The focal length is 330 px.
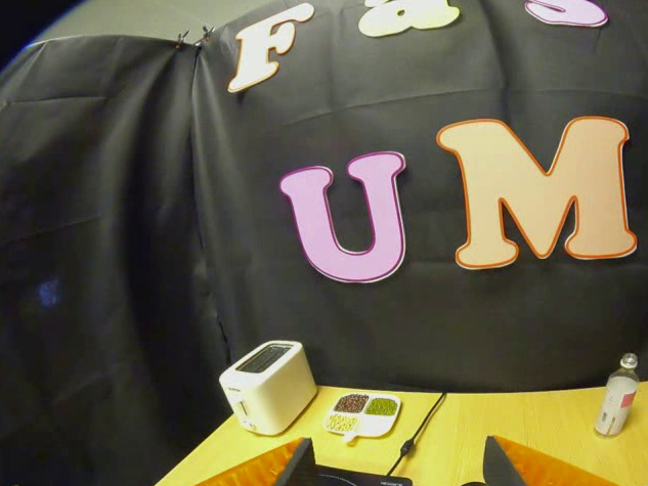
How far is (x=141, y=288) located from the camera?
2.626 ft

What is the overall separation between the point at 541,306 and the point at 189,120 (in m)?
1.17

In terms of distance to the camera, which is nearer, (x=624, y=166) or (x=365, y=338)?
(x=624, y=166)

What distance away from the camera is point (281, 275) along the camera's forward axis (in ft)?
2.78

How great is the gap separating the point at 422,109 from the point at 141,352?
92.4 cm

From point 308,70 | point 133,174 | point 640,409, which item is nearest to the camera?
point 640,409

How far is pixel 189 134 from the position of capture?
975 millimetres

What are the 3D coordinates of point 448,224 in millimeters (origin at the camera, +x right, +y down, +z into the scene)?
(232, -45, 586)

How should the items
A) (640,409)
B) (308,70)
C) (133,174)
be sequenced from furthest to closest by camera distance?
(133,174) → (308,70) → (640,409)

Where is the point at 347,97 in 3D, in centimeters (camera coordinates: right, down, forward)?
(3.2, -36.1, 65.1)

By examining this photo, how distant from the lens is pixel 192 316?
905 mm

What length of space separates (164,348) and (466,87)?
100.2 cm

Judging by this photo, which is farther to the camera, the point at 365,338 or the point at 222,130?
the point at 222,130

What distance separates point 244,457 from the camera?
542 millimetres

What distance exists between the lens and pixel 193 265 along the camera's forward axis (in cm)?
94.4

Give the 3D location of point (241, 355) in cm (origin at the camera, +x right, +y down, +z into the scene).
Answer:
(-26.7, 37.3, 92.8)

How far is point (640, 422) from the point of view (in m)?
0.31

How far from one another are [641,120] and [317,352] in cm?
98.4

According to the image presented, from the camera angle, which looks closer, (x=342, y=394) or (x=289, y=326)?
(x=342, y=394)

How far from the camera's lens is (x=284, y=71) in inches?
28.99

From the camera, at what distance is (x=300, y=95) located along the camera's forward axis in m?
0.72

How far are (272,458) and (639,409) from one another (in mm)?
737

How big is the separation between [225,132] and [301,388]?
81.7 cm
